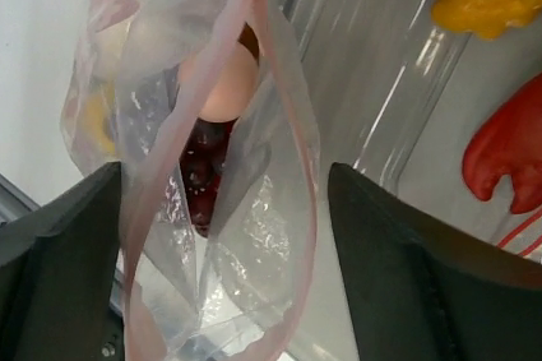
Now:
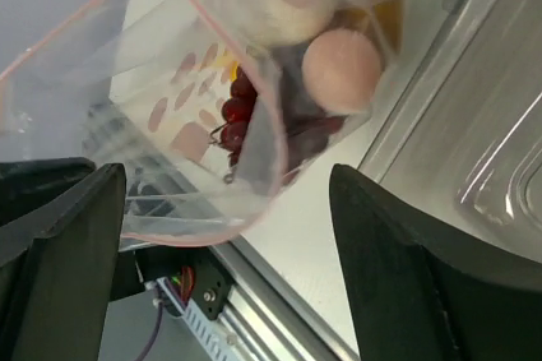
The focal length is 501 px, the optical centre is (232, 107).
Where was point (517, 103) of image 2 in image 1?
[374, 97]
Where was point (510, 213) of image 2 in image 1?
hidden
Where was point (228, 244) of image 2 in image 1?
[123, 286]
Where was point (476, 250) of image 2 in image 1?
on the gripper
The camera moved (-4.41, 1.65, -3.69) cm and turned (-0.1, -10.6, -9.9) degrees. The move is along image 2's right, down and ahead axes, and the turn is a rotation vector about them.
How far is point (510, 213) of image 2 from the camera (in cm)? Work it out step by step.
Match in image 1: hidden, so can't triangulate
Estimated depth ~ 33.9 cm
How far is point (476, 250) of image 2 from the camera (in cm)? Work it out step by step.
Match in image 1: it moves with the camera, so can't triangulate
Estimated depth ~ 8.2 cm
